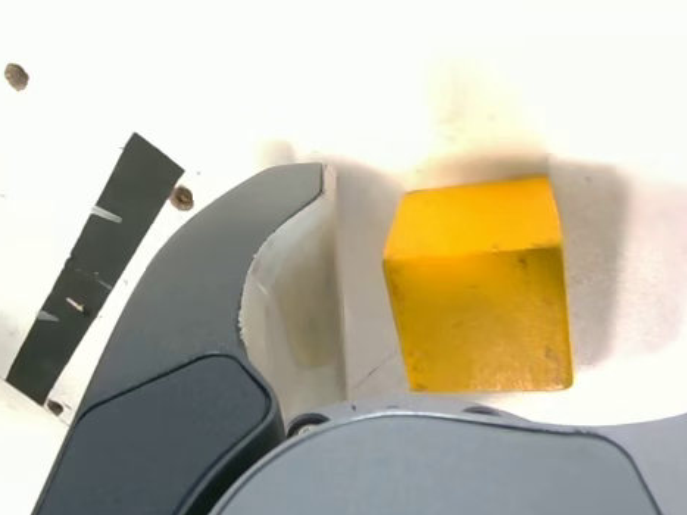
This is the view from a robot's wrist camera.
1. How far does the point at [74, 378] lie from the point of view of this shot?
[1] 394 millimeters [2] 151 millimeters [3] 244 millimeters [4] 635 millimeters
3
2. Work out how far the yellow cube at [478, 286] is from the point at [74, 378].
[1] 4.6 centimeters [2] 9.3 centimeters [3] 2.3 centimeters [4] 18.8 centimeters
4
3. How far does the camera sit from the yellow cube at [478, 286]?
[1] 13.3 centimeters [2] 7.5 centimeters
1
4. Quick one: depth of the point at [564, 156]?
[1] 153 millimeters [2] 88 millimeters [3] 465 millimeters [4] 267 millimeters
1
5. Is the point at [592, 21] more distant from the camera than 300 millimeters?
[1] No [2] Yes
1
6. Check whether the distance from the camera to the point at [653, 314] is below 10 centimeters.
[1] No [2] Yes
1
